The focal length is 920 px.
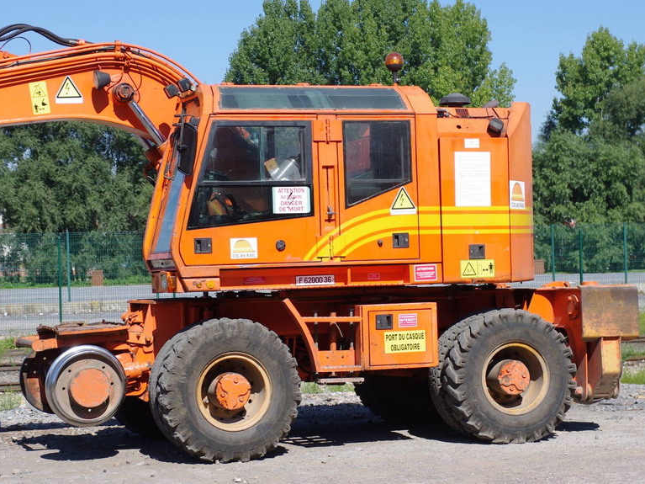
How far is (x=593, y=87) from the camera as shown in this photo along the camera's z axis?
196 feet

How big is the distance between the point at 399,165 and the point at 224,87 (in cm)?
179

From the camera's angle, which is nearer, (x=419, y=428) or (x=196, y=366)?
(x=196, y=366)

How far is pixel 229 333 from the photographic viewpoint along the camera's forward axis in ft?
26.5

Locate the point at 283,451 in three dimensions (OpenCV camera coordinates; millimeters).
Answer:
(-363, 1962, 8593)

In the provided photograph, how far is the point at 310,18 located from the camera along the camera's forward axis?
52.4 m

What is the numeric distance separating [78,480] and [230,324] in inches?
71.3

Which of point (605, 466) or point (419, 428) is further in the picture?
point (419, 428)

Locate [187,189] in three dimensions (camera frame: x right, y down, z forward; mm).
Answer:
(-1201, -466, 8185)

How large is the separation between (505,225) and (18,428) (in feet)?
18.4

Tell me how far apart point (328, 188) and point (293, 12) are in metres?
46.3

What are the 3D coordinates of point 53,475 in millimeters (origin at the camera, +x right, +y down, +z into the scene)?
(-2239, 1938, 7624)

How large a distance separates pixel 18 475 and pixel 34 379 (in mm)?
1054

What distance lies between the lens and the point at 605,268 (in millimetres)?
25706

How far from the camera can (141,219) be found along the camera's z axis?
134 ft

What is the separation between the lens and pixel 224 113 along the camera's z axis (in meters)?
8.29

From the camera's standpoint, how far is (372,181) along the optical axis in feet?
28.2

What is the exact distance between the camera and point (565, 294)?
9342mm

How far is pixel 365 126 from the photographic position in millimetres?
8649

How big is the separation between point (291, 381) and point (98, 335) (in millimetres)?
1789
